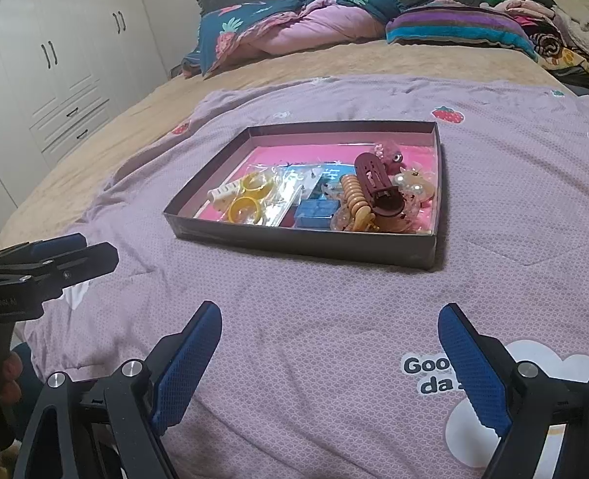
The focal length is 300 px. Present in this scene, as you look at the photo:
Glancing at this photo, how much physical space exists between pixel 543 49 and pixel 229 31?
1541mm

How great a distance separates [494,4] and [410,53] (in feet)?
3.325

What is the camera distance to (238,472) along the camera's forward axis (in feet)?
0.563

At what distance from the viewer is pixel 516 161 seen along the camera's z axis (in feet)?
0.979

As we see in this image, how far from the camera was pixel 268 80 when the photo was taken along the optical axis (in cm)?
88.1

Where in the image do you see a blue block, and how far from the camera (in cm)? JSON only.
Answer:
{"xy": [316, 209], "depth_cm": 29.2}

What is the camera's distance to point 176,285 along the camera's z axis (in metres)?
0.303

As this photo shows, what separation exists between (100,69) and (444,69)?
2553 millimetres

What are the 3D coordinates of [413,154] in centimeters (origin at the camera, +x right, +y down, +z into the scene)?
(15.8, -11.4, 36.9)

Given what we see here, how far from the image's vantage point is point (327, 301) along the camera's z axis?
0.246 meters

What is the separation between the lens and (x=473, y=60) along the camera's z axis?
0.689 metres

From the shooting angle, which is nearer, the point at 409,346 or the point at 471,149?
the point at 409,346

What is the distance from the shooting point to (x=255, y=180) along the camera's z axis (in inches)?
13.11

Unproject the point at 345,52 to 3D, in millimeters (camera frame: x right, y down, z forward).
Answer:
(180, -729, 998)

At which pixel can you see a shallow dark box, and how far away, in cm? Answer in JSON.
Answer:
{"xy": [303, 242], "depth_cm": 27.1}

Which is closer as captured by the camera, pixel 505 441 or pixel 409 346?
pixel 505 441

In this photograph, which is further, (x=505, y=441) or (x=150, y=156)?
(x=150, y=156)

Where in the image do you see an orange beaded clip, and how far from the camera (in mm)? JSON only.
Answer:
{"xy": [355, 198], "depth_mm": 271}

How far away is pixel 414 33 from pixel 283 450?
50.51 inches

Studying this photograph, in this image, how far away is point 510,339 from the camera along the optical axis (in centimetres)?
16.9
